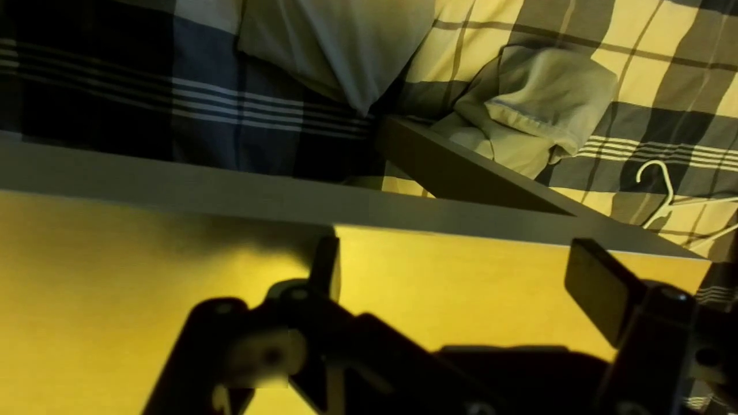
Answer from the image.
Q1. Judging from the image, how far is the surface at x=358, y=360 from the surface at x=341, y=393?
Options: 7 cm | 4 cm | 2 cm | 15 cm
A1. 2 cm

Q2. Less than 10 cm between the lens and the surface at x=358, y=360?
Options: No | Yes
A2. Yes

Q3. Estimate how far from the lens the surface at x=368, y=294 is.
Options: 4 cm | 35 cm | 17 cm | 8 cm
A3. 17 cm

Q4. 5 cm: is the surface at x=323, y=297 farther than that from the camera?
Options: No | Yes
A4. Yes

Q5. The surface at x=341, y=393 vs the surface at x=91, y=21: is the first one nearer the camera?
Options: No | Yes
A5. Yes

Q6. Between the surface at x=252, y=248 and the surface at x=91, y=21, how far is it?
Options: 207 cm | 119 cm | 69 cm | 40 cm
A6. 40 cm

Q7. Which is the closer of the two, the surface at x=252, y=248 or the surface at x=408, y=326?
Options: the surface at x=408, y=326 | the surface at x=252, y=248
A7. the surface at x=252, y=248

